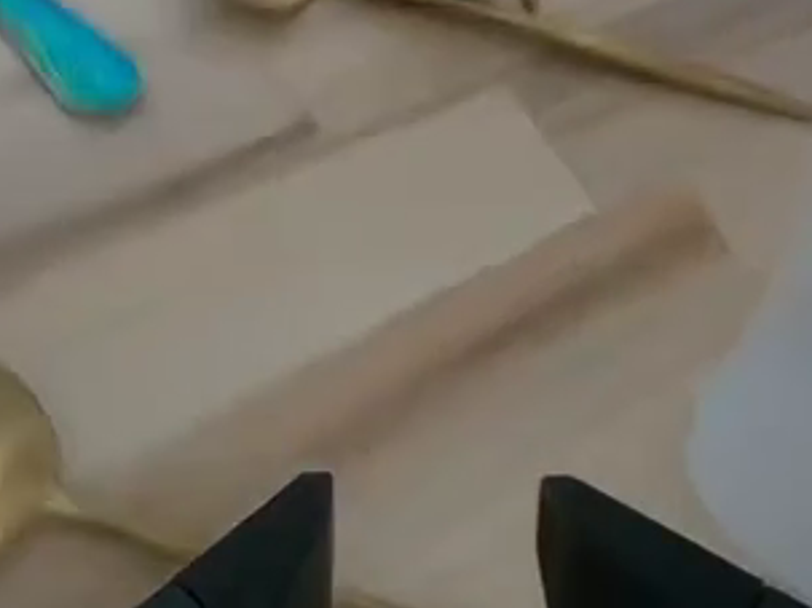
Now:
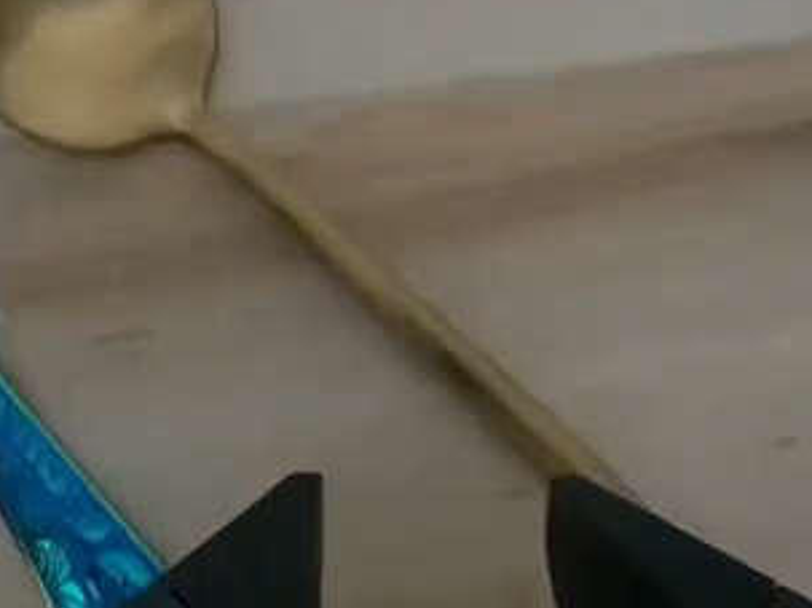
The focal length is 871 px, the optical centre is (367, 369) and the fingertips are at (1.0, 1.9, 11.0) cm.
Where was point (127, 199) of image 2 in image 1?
[18, 587]
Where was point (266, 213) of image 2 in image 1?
[139, 555]
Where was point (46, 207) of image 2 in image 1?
out of view
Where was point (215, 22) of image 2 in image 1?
[50, 427]
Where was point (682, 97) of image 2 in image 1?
[399, 349]
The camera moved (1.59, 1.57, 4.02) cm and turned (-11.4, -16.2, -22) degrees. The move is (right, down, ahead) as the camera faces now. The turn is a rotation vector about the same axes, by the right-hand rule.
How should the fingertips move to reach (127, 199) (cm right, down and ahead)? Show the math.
Same point in image 1: (18, 587)
Lens distortion: small
With the camera's turn undone = (18, 587) rotated by (11.4, 16.2, 22) degrees = (261, 315)
Parallax in x = 261 − 127 = 134 px
Pixels from centre = 261 − 367 = -106 px
Depth = (focal length × move right − pixels from centre × move ahead) / parallax = (871 × 1.59 − (-106) × 4.02) / 134 = (1384.89 − (-426.12)) / 134 = 1811.01 / 134 = 13.5 cm
Right of the camera = (x − centre x) × depth / focal length = (127 − 367) × 13.5 / 871 = -3.7 cm
Down from the camera = (y − centre y) × depth / focal length = (199 − 369) × 13.5 / 871 = -2.6 cm
From the fingertips = (right, down, depth) − fingertips = (-3.7, -2.6, 13.5) − (1.0, 1.9, 11.0) = (-4.7, -4.5, 2.5) cm
If I closed now, would that point be between the fingertips? no
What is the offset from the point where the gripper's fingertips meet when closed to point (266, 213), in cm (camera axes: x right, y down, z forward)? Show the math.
Same point in image 1: (139, 555)
Lens distortion: small
With the camera's turn undone = (139, 555) rotated by (11.4, 16.2, 22) degrees = (369, 331)
Parallax in y = 331 − 213 = 118 px
Pixels from centre = 331 − 369 = -38 px
Depth = (focal length × move down − pixels from centre × move ahead) / parallax = (871 × 1.57 − (-38) × 4.02) / 118 = (1367.47 − (-152.76)) / 118 = 1520.23 / 118 = 12.9 cm
Right of the camera = (x − centre x) × depth / focal length = (266 − 367) × 12.9 / 871 = -1.5 cm
Down from the camera = (y − centre y) × depth / focal length = (213 − 369) × 12.9 / 871 = -2.3 cm
From the fingertips = (right, down, depth) − fingertips = (-1.5, -2.3, 12.9) − (1.0, 1.9, 11.0) = (-2.5, -4.2, 1.9) cm
If I closed now, would that point be between the fingertips? no
